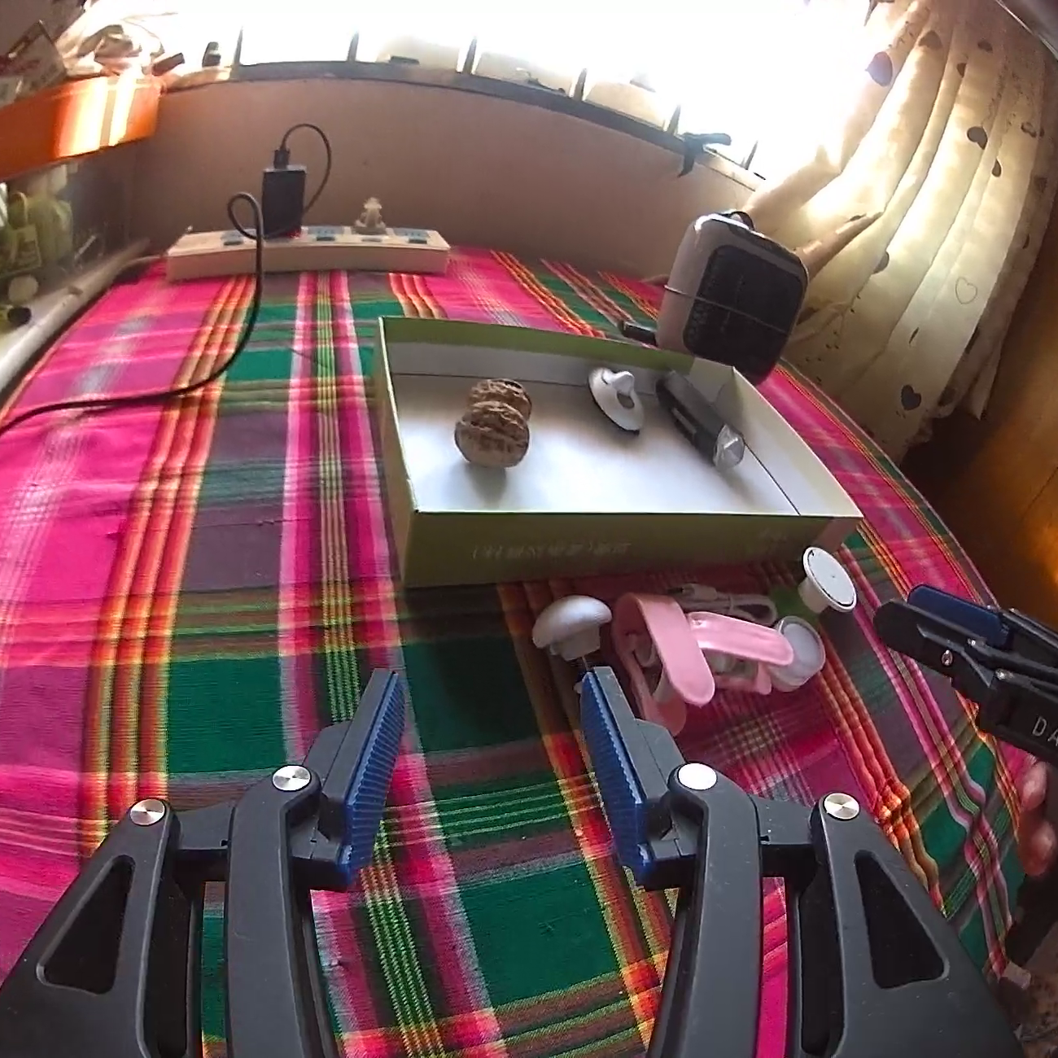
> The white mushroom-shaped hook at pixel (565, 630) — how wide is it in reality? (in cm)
1.9
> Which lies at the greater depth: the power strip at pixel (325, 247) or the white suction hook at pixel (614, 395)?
power strip
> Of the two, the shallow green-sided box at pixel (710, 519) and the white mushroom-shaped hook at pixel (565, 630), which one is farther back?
shallow green-sided box
